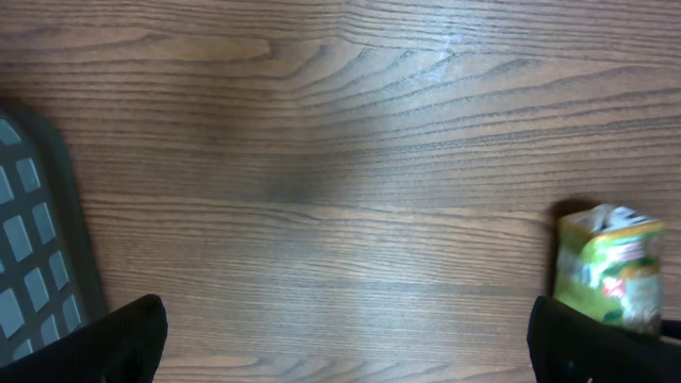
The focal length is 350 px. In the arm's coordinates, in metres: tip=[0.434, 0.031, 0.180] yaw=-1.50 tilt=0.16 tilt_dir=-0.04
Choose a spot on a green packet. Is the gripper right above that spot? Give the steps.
Green packet: at (609, 278)
Going straight down, the gripper lands at: (337, 164)
Error right in the picture: about 0.212 m
Error up in the picture: about -0.079 m
Picture right, in the arm's axes = (cos(yaw), sin(yaw)) = (cos(-1.50), sin(-1.50)) = (0.071, -0.997)
Picture up, in the arm's axes = (-sin(yaw), cos(yaw)) = (0.997, 0.071)
Move = error right * picture right + error up * picture up = 0.212 * (0.071, -0.997) + (-0.079) * (0.997, 0.071) = (-0.064, -0.217) m
Target = tip + move = (0.434, 0.031) + (-0.064, -0.217) = (0.370, -0.186) m
Distance to move = sqrt((-0.064)^2 + (-0.217)^2) = 0.226 m
Lined up (within 0.02 m)? 0.226 >= 0.02, so no
